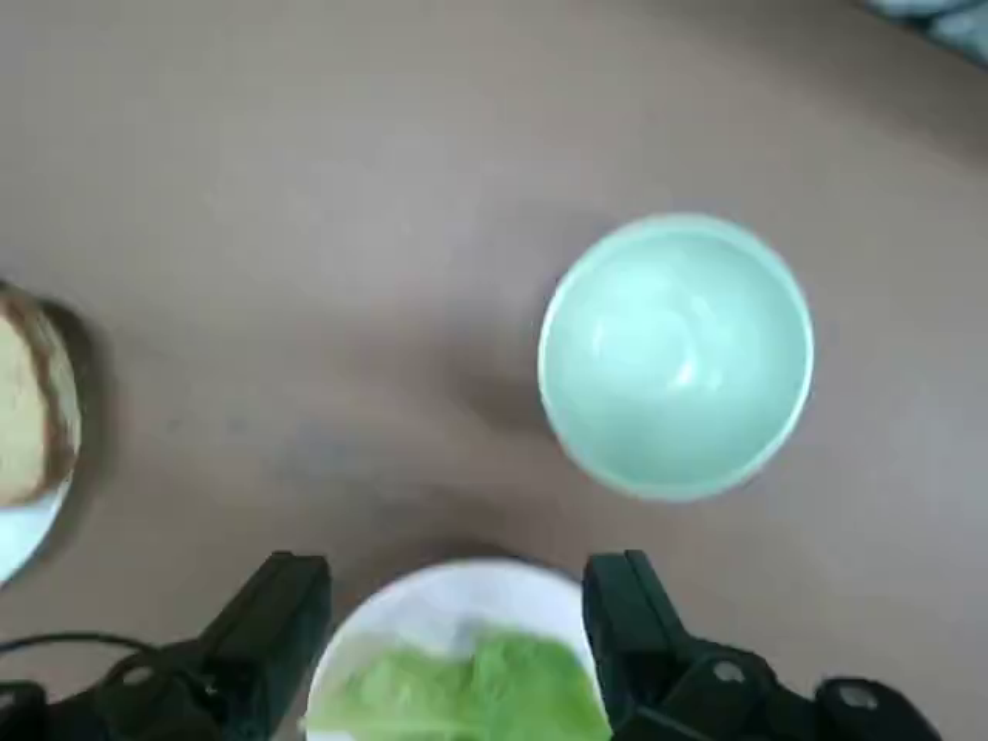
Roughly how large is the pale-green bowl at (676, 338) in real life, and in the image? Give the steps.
True size ≈ 12.6 cm
Opposite edges: (630, 493), (721, 220)
Size in pixels = √((721 - 630)² + (493 - 220)²) = 288 px
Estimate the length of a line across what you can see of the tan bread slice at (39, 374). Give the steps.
True size ≈ 8.9 cm
Opposite edges: (39, 307), (39, 494)
Size in pixels = 494 - 307 = 187 px
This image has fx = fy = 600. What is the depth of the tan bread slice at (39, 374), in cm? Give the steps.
Depth = focal length × true size / size in pixels = 600 × 8.9 / 187 = 28.6 cm
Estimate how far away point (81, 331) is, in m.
0.301
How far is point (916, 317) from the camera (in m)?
0.314
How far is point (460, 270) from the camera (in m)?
0.304
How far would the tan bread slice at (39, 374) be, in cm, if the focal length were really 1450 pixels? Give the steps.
Depth = focal length × true size / size in pixels = 1450 × 8.9 / 187 = 69.0 cm
